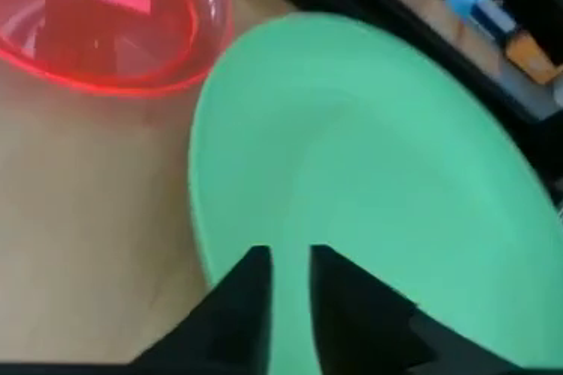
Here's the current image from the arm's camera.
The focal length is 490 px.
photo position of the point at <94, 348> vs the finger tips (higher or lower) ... lower
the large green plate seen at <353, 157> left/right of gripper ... right
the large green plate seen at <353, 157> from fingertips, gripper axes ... 0.051 m right; 0.027 m down; 0.165 m forward
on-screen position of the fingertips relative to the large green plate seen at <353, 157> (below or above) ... below
